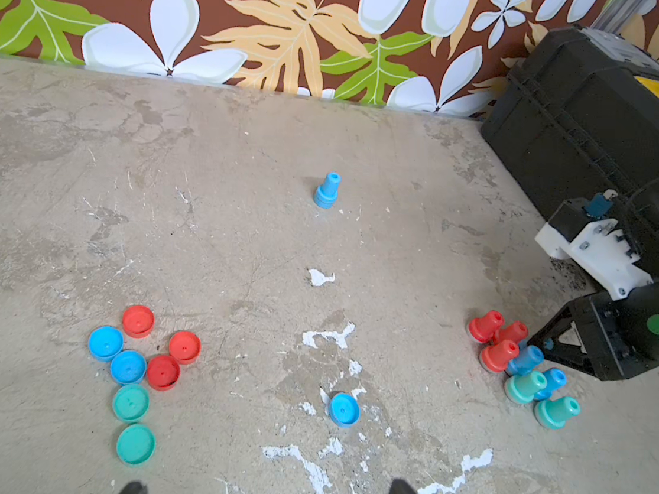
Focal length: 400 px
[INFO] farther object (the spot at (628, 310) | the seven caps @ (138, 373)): The spot at (628, 310).
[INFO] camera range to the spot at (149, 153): 444 mm.
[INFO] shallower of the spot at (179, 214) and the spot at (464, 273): The spot at (179, 214).
